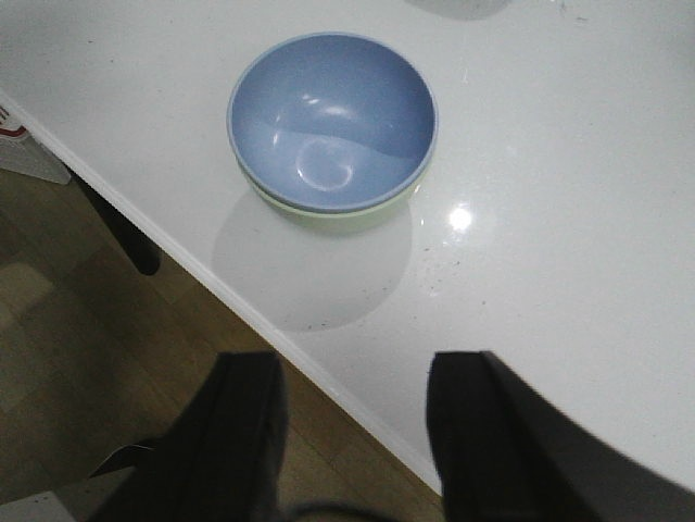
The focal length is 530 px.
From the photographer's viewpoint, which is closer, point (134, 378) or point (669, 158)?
point (669, 158)

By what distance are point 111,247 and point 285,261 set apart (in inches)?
41.85

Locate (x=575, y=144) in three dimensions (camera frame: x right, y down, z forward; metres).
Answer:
(0.179, -0.081, 0.417)

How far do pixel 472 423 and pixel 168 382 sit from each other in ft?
3.759

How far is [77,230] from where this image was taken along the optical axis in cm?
132.9

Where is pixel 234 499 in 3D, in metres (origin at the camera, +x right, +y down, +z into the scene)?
(-0.015, 0.034, 0.073)

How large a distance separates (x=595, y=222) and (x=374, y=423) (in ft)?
0.692

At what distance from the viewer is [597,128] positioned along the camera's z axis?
0.424 metres

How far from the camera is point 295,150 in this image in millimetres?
394

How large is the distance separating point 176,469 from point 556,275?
331 millimetres

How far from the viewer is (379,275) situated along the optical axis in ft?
1.205

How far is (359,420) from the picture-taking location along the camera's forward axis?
0.322 meters

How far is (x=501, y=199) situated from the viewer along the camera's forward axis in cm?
39.4

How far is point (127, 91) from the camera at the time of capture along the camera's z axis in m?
0.460

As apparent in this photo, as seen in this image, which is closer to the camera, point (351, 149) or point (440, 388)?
point (440, 388)

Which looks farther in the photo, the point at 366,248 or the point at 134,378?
the point at 134,378

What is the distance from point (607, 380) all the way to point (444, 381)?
27.3 centimetres

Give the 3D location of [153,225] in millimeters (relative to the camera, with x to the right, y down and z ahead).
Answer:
(-140, -17, 395)

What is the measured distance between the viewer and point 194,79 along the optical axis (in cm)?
46.4

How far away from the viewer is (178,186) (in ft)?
1.345

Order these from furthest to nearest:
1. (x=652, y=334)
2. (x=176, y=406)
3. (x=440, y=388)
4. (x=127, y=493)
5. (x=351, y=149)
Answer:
(x=176, y=406) > (x=351, y=149) > (x=652, y=334) > (x=440, y=388) > (x=127, y=493)

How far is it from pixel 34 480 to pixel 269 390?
1199 mm

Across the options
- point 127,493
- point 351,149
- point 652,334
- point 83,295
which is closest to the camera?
point 127,493
